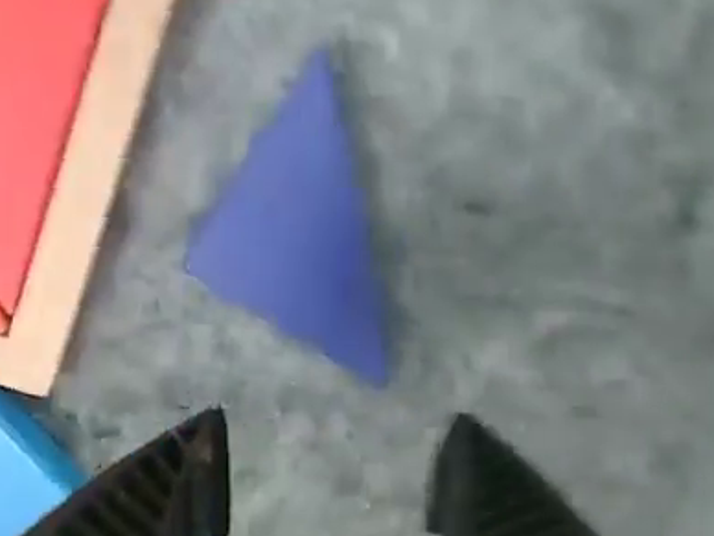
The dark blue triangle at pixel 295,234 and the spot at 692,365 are nine centimetres apart.
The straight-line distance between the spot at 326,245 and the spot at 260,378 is three centimetres.
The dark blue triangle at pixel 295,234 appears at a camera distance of sixteen centimetres.
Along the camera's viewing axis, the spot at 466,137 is sixteen centimetres out.
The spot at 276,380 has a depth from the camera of seventeen centimetres.
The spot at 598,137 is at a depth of seventeen centimetres.
